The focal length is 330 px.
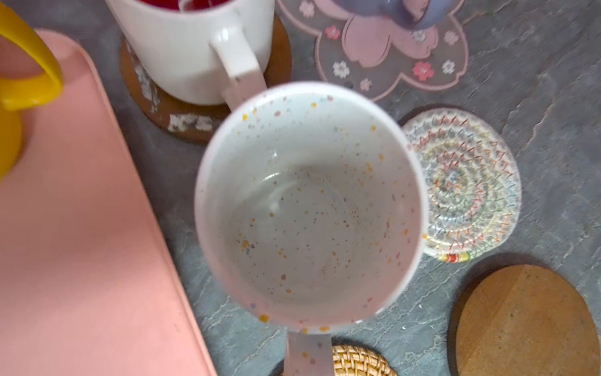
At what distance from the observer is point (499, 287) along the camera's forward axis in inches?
8.74

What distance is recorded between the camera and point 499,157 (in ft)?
0.81

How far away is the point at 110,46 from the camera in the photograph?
0.777 feet

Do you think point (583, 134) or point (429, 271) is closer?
point (429, 271)

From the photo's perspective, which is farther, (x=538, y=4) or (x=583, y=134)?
(x=538, y=4)

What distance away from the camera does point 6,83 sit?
0.630ft

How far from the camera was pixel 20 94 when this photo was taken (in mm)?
192

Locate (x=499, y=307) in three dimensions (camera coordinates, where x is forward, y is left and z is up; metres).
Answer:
(0.219, -0.135, -0.076)

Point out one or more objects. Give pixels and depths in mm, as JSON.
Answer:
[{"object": "salmon-pink tray", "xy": [16, 289], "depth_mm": 194}]

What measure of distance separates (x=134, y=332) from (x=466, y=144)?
0.824ft

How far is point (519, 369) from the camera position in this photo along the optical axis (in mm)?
211

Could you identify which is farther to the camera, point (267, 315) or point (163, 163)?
point (163, 163)

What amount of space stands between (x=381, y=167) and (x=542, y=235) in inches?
7.20

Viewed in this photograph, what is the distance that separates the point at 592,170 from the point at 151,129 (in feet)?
1.09

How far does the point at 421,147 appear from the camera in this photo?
0.795 ft

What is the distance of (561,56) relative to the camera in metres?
0.28

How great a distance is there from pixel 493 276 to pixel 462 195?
56mm

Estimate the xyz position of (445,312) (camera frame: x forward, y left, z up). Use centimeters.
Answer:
(22.5, -10.1, -8.1)
